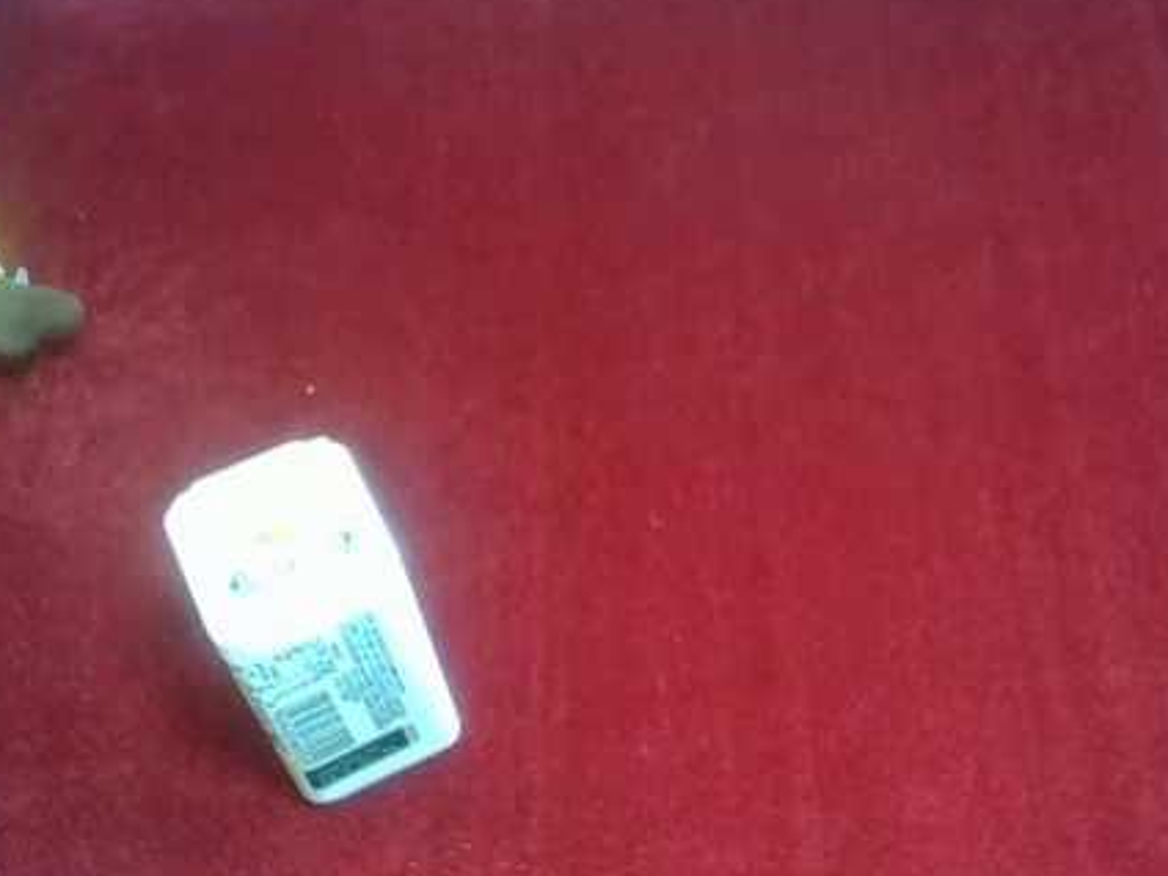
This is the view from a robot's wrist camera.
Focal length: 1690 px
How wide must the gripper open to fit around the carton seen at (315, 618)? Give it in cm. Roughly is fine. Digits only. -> 4
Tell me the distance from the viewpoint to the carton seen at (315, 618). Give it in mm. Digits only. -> 343
